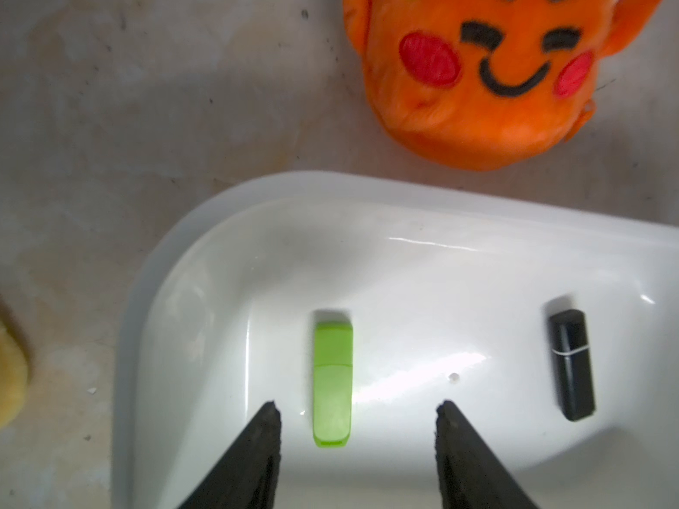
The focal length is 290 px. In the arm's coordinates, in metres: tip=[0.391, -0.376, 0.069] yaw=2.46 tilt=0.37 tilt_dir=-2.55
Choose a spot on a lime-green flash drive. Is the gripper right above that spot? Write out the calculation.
Lime-green flash drive: pixel (332, 378)
Spot straight below the gripper: (358, 347)
Error right in the image ≈ -0.014 m
Error up in the image ≈ -0.009 m
Image right, in the arm's axes = (cos(yaw), sin(yaw)) = (cos(2.46), sin(2.46)) = (-0.777, 0.630)
Image up, in the arm's axes = (-sin(yaw), cos(yaw)) = (-0.630, -0.777)
Move = error right × image right + error up × image up = -0.014 × (-0.777, 0.630) + (-0.009) × (-0.630, -0.777) = (0.017, -0.002) m
Target = tip + move = (0.391, -0.376) + (0.017, -0.002) = (0.408, -0.378) m
Distance to move = √(0.017² + (-0.002)²) = 0.017 m
Lined up (within 0.02 m)? 0.017 < 0.02, so yes
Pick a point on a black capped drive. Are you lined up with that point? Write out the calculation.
Black capped drive: pixel (571, 364)
Spot straight below the gripper: (358, 347)
Error right in the image ≈ 0.106 m
Error up in the image ≈ -0.010 m
Image right, in the arm's axes = (cos(yaw), sin(yaw)) = (cos(2.46), sin(2.46)) = (-0.777, 0.630)
Image up, in the arm's axes = (-sin(yaw), cos(yaw)) = (-0.630, -0.777)
Move = error right × image right + error up × image up = 0.106 × (-0.777, 0.630) + (-0.010) × (-0.630, -0.777) = (-0.076, 0.075) m
Target = tip + move = (0.391, -0.376) + (-0.076, 0.075) = (0.315, -0.301) m
Distance to move = √((-0.076)² + 0.075²) = 0.107 m
Lined up (within 0.02 m)? 0.107 ≥ 0.02, so no
